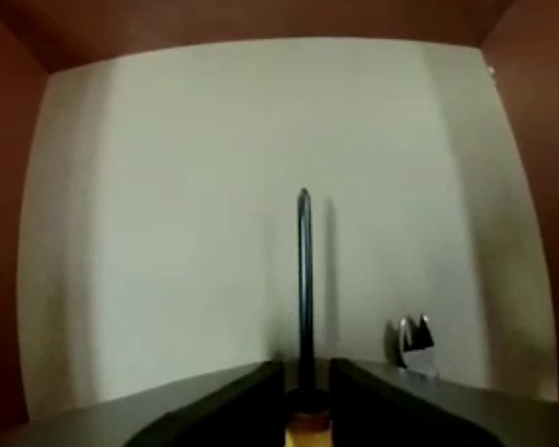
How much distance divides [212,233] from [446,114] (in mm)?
134

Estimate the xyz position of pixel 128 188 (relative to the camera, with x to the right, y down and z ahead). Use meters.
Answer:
(-0.069, -0.016, 0.128)

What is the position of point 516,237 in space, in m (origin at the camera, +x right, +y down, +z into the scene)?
(0.122, 0.007, 0.124)

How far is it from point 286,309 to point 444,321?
72 mm

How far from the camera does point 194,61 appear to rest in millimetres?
142

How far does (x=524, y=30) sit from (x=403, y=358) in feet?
0.588

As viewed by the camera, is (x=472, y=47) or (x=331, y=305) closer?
(x=331, y=305)

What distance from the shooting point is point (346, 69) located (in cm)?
14.2

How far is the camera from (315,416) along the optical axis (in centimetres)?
9.8

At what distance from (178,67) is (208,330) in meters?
0.130

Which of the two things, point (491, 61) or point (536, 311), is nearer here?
point (536, 311)

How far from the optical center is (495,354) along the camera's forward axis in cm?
11.4

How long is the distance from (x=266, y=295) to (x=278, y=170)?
0.055 meters

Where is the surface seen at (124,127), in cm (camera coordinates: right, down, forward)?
(-7.7, -4.7, 13.4)

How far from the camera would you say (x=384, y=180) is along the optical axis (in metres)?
0.130

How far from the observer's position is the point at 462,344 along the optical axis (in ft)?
0.378

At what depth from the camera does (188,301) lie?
0.119 m

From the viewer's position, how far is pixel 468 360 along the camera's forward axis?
0.114 metres

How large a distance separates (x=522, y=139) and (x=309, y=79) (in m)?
0.123

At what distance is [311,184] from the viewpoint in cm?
12.9
